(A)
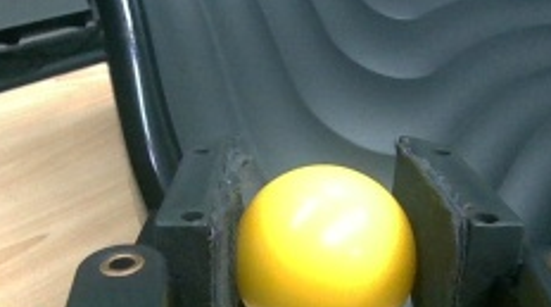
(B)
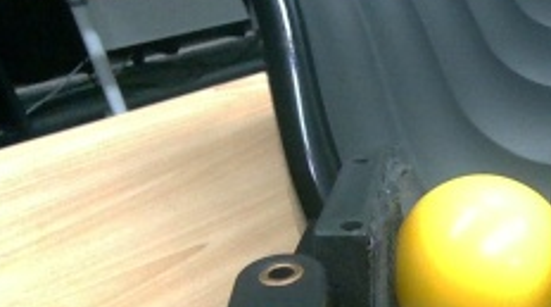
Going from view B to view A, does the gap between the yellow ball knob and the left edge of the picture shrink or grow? shrink
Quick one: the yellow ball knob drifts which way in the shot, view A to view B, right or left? right
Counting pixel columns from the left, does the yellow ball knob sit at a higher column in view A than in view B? no
